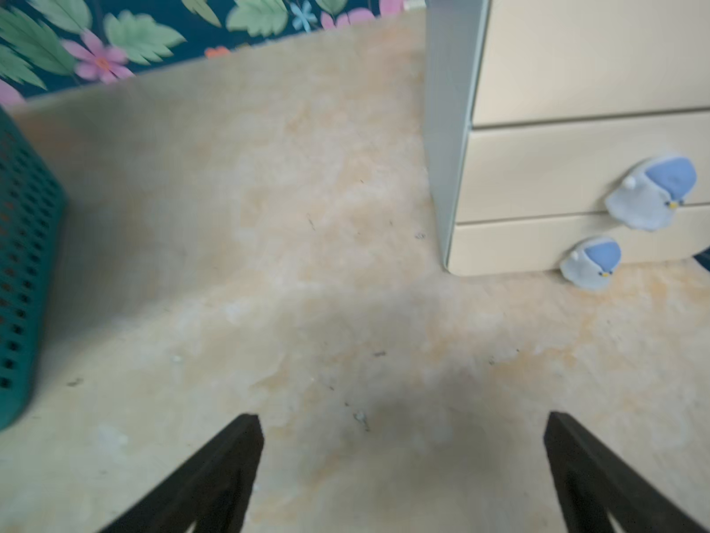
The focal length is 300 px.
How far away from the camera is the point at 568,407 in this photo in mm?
153

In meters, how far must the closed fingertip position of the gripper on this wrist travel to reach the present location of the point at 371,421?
0.078

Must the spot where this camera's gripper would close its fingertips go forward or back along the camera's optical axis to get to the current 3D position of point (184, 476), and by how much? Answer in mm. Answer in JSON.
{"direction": "back", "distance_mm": 22}

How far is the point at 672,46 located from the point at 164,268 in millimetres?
295

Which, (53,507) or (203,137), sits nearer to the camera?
(53,507)

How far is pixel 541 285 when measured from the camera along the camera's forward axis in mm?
186

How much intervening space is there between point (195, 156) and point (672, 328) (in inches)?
15.56

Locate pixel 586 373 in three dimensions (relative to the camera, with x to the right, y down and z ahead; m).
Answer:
(0.134, 0.058, 0.158)

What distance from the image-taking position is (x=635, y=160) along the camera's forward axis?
111 millimetres

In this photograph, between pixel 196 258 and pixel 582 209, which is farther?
pixel 196 258

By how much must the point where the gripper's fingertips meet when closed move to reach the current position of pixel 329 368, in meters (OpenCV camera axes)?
(-0.026, 0.008, 0.090)

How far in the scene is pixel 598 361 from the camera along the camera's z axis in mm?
160

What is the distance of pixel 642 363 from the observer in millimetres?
155

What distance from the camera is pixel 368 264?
21.6cm

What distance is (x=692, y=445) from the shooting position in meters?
0.135

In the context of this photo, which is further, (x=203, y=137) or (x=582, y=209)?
(x=203, y=137)

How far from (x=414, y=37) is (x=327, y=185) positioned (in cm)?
25.5

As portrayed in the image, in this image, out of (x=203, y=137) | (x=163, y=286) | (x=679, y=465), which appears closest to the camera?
(x=679, y=465)

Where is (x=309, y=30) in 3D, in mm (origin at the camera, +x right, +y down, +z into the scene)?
(-58, -295, 405)

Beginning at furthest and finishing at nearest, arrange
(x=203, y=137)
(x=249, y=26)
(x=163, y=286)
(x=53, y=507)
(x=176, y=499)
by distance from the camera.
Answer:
(x=249, y=26) > (x=203, y=137) > (x=163, y=286) > (x=53, y=507) > (x=176, y=499)

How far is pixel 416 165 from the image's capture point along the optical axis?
10.17 inches

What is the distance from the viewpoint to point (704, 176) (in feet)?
0.378

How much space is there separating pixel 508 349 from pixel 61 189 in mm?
383

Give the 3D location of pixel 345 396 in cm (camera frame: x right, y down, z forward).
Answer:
(-0.4, 7.0, 17.6)

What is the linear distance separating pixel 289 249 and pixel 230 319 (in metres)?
0.060

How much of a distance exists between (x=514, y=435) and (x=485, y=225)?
0.105 meters

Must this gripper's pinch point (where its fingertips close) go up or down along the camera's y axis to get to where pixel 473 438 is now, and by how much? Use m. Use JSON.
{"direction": "down", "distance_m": 0.036}
